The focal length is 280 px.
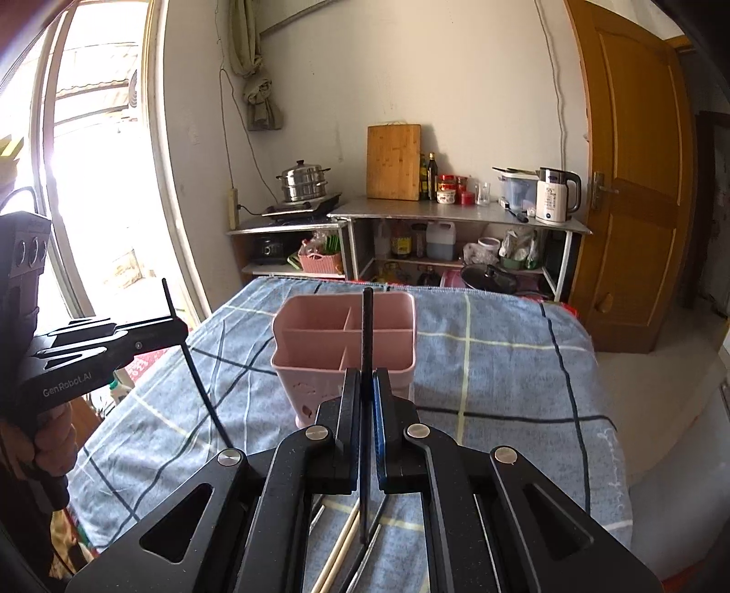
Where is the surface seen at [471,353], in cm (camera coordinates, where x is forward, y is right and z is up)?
(40.8, 16.6, -7.3)

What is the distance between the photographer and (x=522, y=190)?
1104 mm

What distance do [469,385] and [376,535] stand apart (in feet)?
0.749

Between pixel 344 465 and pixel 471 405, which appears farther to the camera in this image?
pixel 471 405

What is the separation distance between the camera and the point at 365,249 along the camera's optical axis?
1467 millimetres

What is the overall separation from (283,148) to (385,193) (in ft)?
2.480

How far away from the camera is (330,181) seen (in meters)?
1.612

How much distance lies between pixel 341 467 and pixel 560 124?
68.77 inches

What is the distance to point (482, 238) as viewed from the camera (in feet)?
4.752

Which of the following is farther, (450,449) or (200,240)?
(200,240)

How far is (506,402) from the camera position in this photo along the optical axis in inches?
12.40

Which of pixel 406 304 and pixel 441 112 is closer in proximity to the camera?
pixel 406 304

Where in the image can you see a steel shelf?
(456,212)

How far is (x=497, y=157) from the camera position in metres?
1.231

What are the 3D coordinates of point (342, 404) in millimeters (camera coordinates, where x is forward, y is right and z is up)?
(93, -7, -34)

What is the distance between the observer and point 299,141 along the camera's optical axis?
1.518 m

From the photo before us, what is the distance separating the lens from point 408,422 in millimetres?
86

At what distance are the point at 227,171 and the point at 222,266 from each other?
547 millimetres
